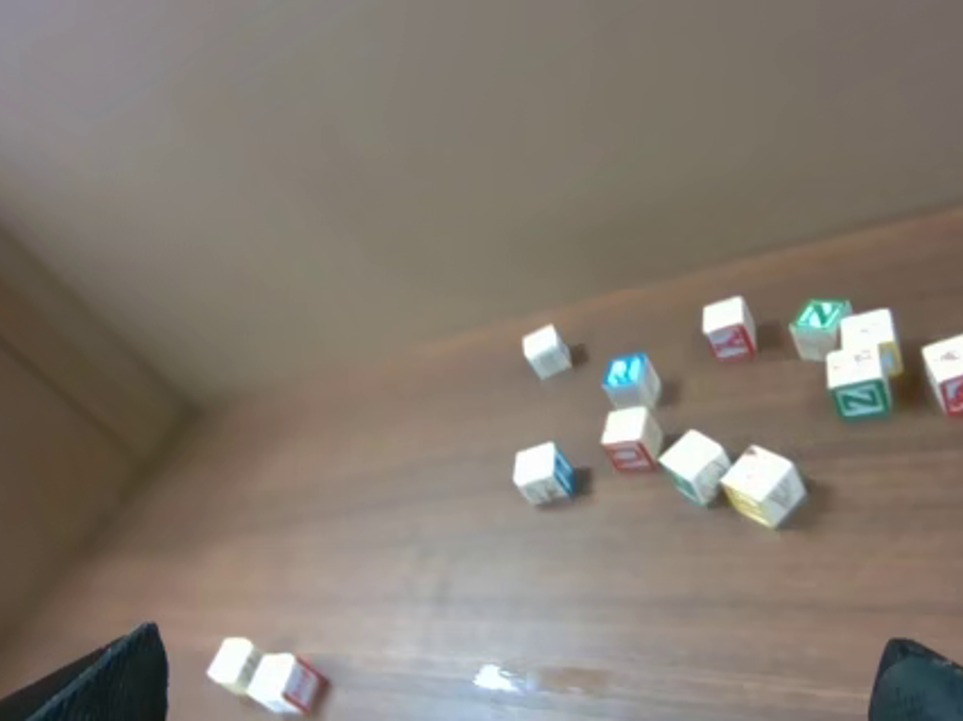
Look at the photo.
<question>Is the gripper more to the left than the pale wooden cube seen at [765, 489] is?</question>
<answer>Yes</answer>
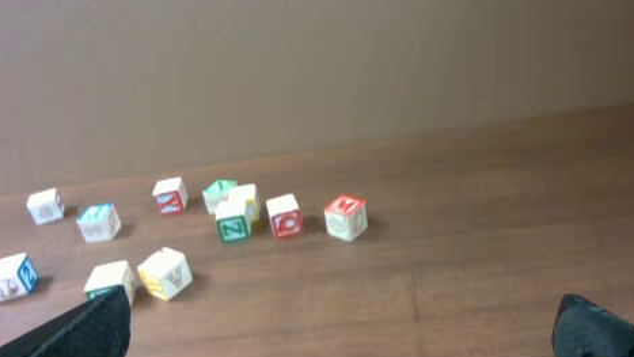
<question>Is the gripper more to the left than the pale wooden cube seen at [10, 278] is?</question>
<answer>No</answer>
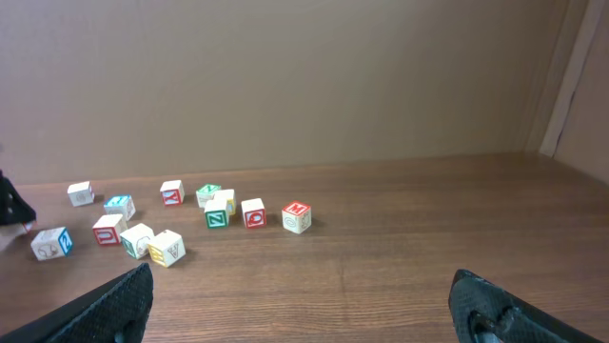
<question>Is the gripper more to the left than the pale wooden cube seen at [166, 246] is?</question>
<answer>No</answer>
